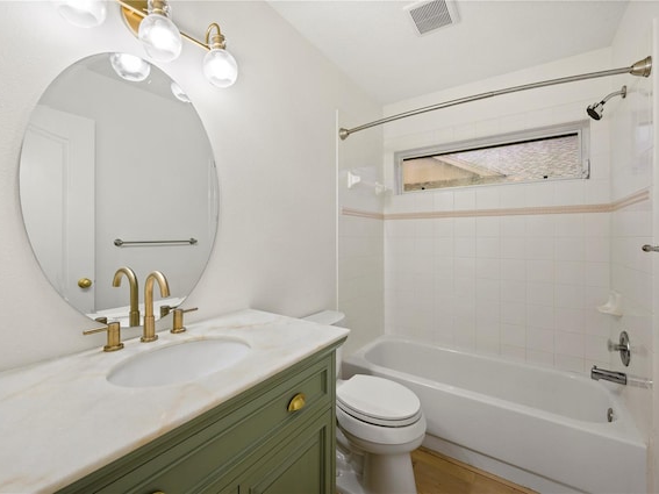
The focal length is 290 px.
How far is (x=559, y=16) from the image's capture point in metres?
1.66

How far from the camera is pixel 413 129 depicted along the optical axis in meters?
2.57

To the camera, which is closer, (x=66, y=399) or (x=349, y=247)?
(x=66, y=399)

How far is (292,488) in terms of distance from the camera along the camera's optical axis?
83 centimetres

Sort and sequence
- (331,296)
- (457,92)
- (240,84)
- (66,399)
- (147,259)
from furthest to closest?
(457,92), (331,296), (240,84), (147,259), (66,399)

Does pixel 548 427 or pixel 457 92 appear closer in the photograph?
pixel 548 427

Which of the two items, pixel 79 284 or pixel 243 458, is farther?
pixel 79 284

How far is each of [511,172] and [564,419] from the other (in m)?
1.63

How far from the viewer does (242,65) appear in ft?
4.54

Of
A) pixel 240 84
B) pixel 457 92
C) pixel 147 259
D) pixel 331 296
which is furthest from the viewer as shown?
pixel 457 92

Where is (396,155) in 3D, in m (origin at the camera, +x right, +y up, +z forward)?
(0.61, 0.84, 2.72)

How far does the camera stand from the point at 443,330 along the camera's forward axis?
2467 millimetres

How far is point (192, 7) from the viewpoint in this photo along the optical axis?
3.82 feet

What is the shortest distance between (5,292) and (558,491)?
2.35 meters

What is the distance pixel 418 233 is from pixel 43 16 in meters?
2.43

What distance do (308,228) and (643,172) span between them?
5.30ft

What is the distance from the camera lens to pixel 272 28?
155 centimetres

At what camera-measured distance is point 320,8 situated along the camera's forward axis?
155 centimetres

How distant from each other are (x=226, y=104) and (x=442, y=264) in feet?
6.53

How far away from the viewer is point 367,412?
1.35 meters

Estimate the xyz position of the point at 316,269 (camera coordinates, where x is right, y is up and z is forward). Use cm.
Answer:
(-9, -14, 186)

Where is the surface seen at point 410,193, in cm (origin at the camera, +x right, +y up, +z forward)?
(71, 47, 261)

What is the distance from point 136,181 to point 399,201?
6.92 ft
